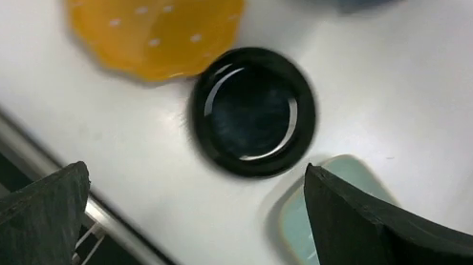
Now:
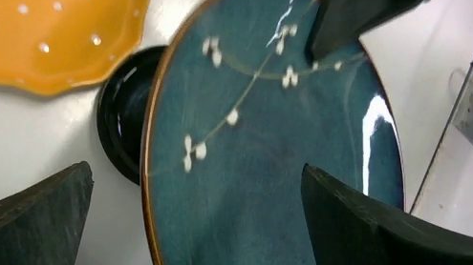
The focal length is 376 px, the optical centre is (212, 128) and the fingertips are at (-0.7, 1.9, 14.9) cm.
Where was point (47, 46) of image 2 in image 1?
[157, 41]
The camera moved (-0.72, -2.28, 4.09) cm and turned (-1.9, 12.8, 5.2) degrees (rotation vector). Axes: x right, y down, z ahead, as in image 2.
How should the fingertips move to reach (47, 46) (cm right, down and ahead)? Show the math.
Same point in image 1: (157, 41)
Lens distortion: small, but the parallax is too slight for a reliable depth
Estimated depth ≈ 34.3 cm
Right of the camera = (x − centre x) × depth / focal length = (47 − 212) × 34.3 / 376 = -15.1 cm
Down from the camera = (y − centre y) × depth / focal length = (46 − 128) × 34.3 / 376 = -7.5 cm
From the fingertips = (right, down, depth) − fingertips = (-15.1, -7.5, 34.3) − (-0.7, 1.9, 14.9) = (-14.4, -9.4, 19.4) cm
If I closed now, would that point be between the fingertips? no
